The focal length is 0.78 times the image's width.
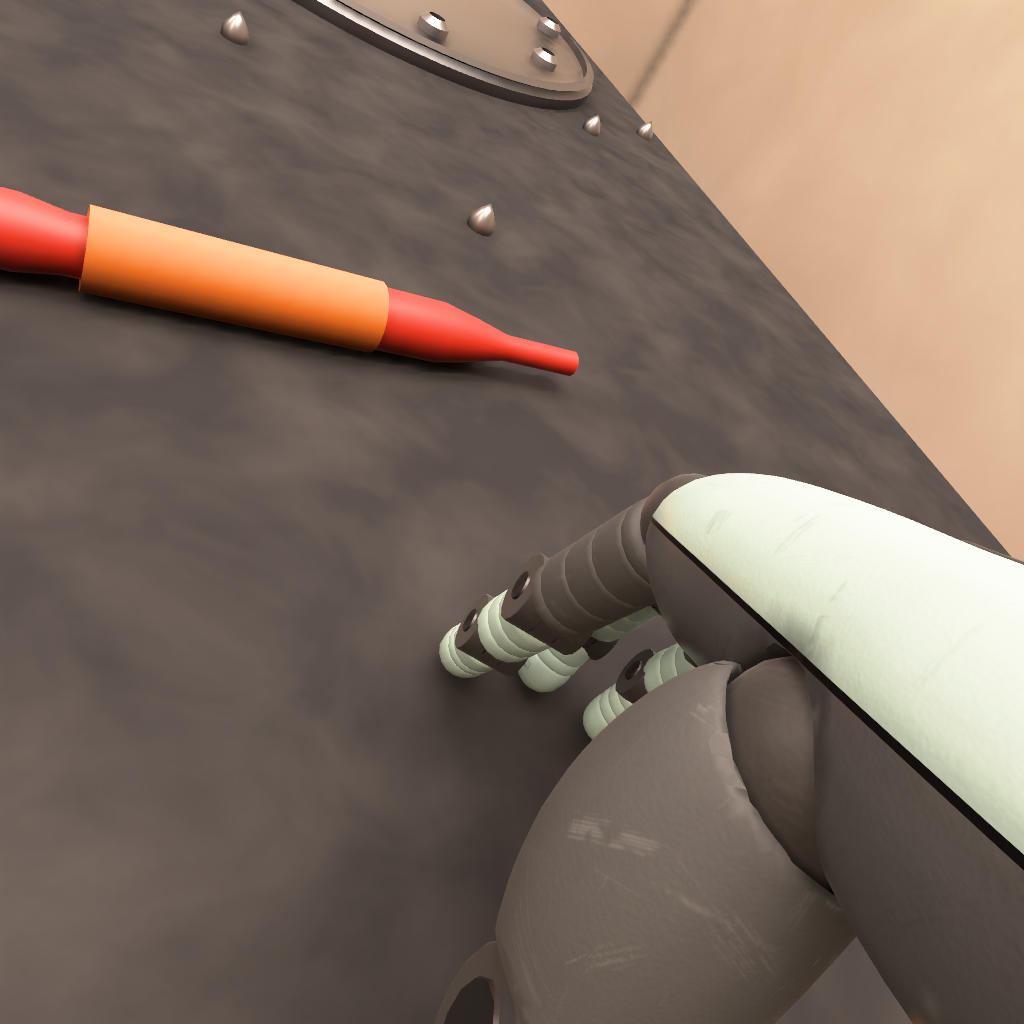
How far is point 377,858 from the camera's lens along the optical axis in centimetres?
16.6

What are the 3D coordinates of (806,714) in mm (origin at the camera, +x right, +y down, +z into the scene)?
(26, 18, 72)

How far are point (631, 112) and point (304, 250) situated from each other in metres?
0.546

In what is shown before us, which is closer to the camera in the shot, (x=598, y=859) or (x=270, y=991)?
(x=598, y=859)

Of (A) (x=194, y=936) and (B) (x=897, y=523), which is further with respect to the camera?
(A) (x=194, y=936)

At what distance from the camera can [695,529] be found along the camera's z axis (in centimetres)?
10.4

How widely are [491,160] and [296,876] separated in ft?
1.418

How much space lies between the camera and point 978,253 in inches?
48.66

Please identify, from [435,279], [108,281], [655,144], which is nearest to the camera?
[108,281]

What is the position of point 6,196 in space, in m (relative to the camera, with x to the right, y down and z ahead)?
(-0.136, -0.085, 0.216)

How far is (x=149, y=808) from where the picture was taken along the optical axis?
15.2 cm

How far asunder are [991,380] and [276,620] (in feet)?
4.225

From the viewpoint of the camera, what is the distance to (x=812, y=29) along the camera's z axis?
1552mm

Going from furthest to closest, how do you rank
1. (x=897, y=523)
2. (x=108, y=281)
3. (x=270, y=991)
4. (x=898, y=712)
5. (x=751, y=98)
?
(x=751, y=98) → (x=108, y=281) → (x=270, y=991) → (x=897, y=523) → (x=898, y=712)

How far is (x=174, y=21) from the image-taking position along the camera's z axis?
40.5 cm

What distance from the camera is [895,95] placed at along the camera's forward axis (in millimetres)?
1385

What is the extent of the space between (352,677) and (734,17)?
1.968m

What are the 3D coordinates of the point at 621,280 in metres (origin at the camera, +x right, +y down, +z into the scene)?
(0.061, -0.129, 0.448)

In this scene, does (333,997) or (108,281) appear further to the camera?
(108,281)

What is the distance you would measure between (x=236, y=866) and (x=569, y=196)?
0.449m

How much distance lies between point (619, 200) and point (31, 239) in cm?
41.0

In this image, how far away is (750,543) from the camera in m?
0.093

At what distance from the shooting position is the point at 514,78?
578 mm
